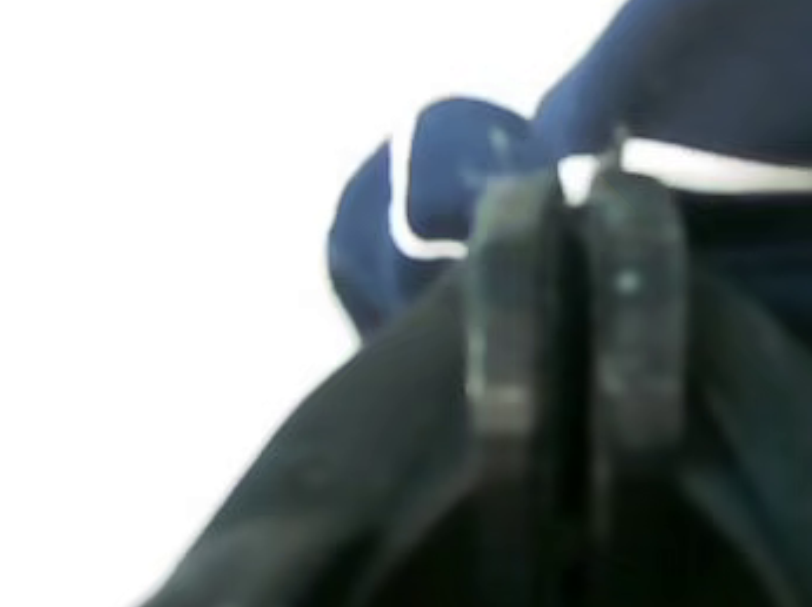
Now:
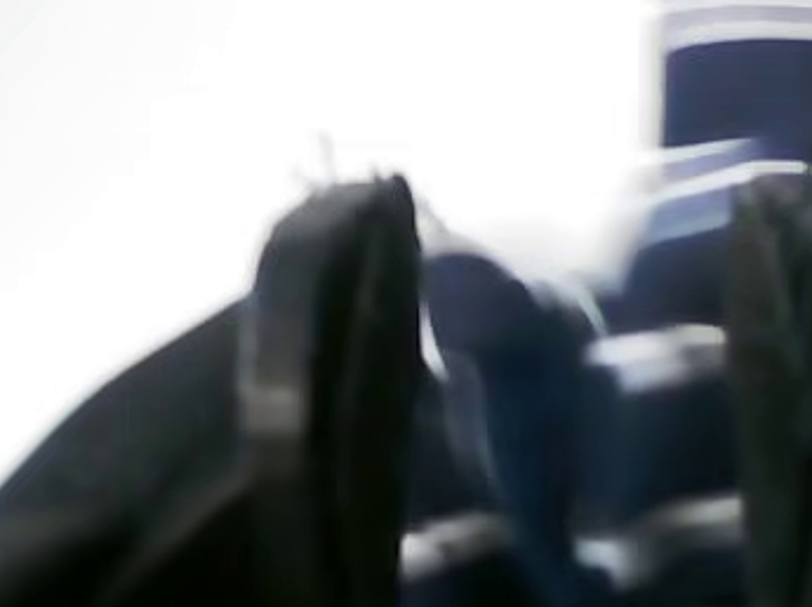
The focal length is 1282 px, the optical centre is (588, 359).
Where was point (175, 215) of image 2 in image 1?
[190, 174]
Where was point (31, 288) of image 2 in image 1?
[30, 257]
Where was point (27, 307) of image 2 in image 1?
[25, 279]
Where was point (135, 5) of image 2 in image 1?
out of view
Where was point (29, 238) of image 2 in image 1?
[28, 200]
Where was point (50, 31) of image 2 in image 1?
out of view
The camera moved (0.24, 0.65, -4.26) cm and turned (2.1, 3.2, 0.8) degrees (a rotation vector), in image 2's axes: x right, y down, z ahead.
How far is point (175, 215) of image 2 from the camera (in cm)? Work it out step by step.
In image 1: (190, 174)
Lens distortion: small
Without the rotation = (190, 174) rotated by (-2.1, -3.2, -0.8) degrees = (110, 225)
Shift in x = 110 − 175 = -65 px
Pixels from centre = 110 − 588 = -478 px
Depth = (focal length × move right − pixels from centre × move ahead) / shift = (1282 × 0.24 − (-478) × (-4.26)) / (-65) = (307.68 − 2036.28) / (-65) = -1728.6 / (-65) = 26.6 cm
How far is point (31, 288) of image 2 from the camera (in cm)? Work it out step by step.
In image 1: (30, 257)
Lens distortion: small
Without the rotation = (30, 257) rotated by (-2.1, -3.2, -0.8) degrees = (-57, 311)
Shift in x = -57 − 31 = -88 px
Pixels from centre = -57 − 588 = -645 px
Depth = (focal length × move right − pixels from centre × move ahead) / shift = (1282 × 0.24 − (-645) × (-4.26)) / (-88) = (307.68 − 2747.7) / (-88) = -2440.02 / (-88) = 27.7 cm
